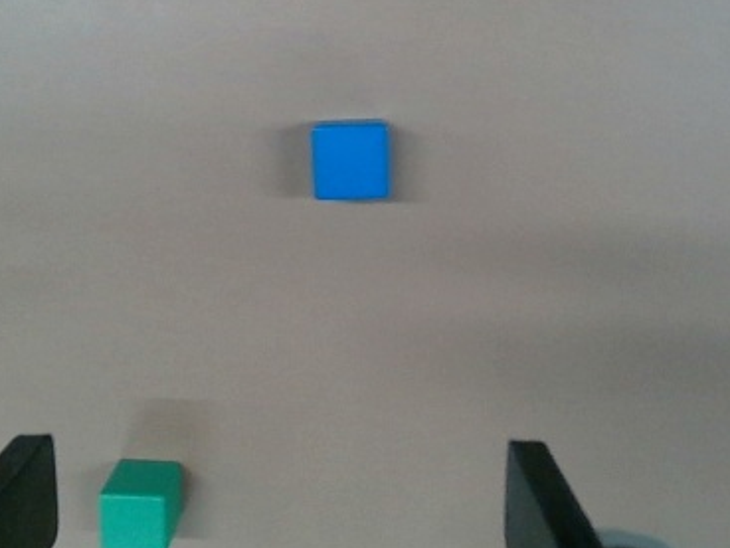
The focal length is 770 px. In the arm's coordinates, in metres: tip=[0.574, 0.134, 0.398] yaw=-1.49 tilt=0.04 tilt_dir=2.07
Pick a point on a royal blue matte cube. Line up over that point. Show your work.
Royal blue matte cube: at (349, 149)
Where the gripper would land: (337, 200)
Error right in the image ≈ 0.008 m
Error up in the image ≈ 0.034 m
Image right, in the arm's axes = (cos(yaw), sin(yaw)) = (cos(-1.49), sin(-1.49)) = (0.081, -0.997)
Image up, in the arm's axes = (-sin(yaw), cos(yaw)) = (0.997, 0.081)
Move = error right * image right + error up * image up = 0.008 * (0.081, -0.997) + 0.034 * (0.997, 0.081) = (0.035, -0.005) m
Goal = tip + move = (0.574, 0.134) + (0.035, -0.005) = (0.609, 0.129) m
Distance to move = sqrt(0.035^2 + (-0.005)^2) = 0.035 m
Lined up to begin with (within 0.02 m)? 0.035 >= 0.02, so no
